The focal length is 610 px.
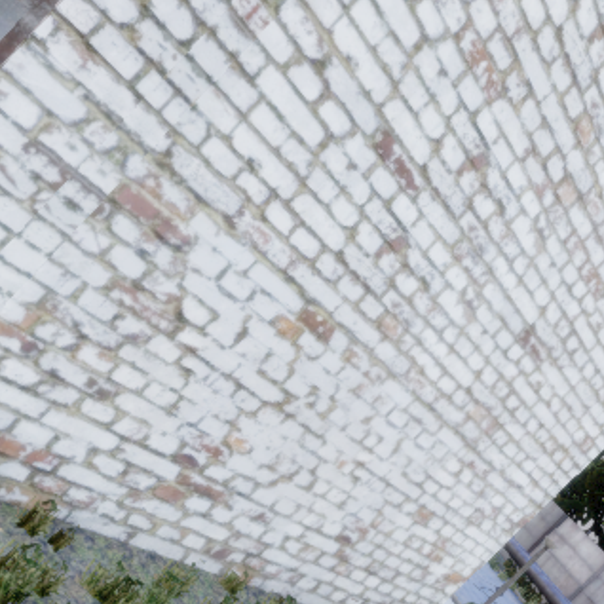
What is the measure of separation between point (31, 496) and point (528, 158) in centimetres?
662

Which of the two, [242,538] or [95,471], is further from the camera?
[242,538]

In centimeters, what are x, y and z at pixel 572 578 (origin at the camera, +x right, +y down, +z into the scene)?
(1224, 1252, 2487)

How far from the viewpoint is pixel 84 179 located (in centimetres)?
550

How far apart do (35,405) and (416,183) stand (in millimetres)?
4455

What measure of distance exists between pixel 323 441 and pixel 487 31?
5029mm

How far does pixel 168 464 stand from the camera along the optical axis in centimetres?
707

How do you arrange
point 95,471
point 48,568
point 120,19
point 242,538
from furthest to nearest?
point 242,538
point 95,471
point 48,568
point 120,19

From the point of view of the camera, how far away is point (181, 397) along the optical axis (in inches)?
266

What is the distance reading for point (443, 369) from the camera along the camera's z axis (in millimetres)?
8033

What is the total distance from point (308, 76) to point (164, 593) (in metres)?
5.47

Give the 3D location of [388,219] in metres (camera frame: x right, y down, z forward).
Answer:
(0.98, -0.87, 6.70)

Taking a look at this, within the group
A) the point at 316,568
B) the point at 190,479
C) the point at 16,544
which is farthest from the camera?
the point at 316,568

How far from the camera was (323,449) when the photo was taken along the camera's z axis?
787 centimetres

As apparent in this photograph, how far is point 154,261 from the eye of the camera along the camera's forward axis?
19.7 feet

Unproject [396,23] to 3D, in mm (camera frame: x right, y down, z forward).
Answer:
(903, -2506, 5828)

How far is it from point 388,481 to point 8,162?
20.1 ft

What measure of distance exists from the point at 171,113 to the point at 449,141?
2839 mm

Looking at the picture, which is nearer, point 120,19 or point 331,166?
point 120,19

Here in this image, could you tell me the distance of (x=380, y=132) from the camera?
6234 millimetres

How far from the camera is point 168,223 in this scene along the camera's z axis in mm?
5889

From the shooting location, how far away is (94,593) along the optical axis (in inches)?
245
